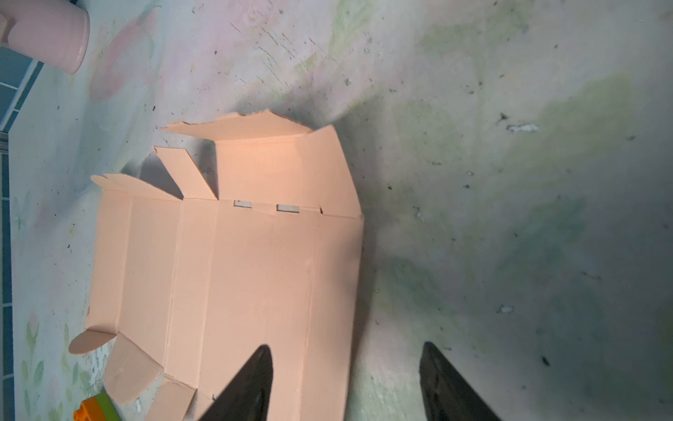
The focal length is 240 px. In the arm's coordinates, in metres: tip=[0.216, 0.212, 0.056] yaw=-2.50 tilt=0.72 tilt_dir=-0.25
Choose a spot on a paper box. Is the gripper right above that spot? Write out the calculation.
Paper box: at (230, 274)
Spot straight below the gripper: (379, 321)
Offset right in the image ≈ -0.115 m
Offset up in the image ≈ 0.018 m
Image right, in the arm's axes = (cos(yaw), sin(yaw)) = (cos(-2.50), sin(-2.50)) = (-0.801, -0.598)
Image up, in the arm's axes = (-sin(yaw), cos(yaw)) = (0.598, -0.801)
Move = offset right × image right + offset up × image up = -0.115 × (-0.801, -0.598) + 0.018 × (0.598, -0.801) = (0.103, 0.054) m
New position = tip + move = (0.216, 0.212) + (0.103, 0.054) = (0.319, 0.266) m
Length of the move = √(0.103² + 0.054²) = 0.116 m
Lined up (within 0.02 m)? 0.116 ≥ 0.02, so no
